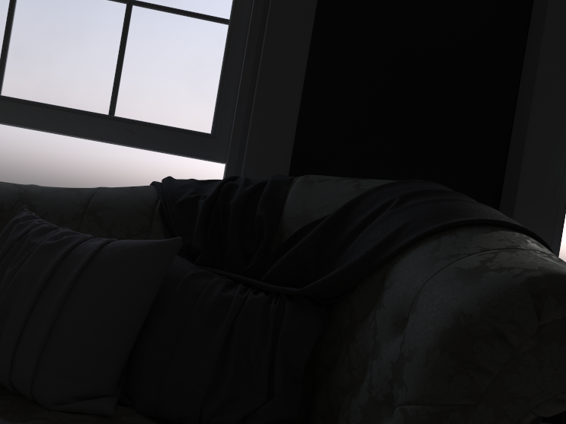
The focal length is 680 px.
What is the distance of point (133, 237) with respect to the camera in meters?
1.96

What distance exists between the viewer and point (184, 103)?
8.74 feet

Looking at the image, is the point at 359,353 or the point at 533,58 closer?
the point at 359,353

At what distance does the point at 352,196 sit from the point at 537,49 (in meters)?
1.44

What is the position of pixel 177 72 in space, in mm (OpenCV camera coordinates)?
(-415, -546, 2659)

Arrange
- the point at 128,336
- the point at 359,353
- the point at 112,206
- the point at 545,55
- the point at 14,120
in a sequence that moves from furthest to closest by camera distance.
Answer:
1. the point at 545,55
2. the point at 14,120
3. the point at 112,206
4. the point at 128,336
5. the point at 359,353

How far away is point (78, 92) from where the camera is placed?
2.60 metres

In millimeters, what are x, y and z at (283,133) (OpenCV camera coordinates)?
(-1, -301, 2610)

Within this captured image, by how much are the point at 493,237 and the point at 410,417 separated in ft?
1.48

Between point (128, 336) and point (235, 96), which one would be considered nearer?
point (128, 336)

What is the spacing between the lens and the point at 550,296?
1101mm

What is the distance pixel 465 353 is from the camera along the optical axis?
1.11 meters

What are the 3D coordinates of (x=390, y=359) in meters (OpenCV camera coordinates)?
(0.21, 0.29, 1.30)

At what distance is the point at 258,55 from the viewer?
2.65 m

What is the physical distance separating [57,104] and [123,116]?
253 millimetres

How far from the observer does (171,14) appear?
2.66 m

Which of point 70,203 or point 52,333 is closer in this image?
point 52,333

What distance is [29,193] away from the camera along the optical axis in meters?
2.04

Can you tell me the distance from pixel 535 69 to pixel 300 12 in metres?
0.99

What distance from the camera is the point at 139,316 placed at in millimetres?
1628

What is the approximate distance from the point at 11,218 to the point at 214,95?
1014 millimetres

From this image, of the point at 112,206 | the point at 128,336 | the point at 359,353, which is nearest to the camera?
the point at 359,353

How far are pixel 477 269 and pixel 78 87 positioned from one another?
1.87 metres
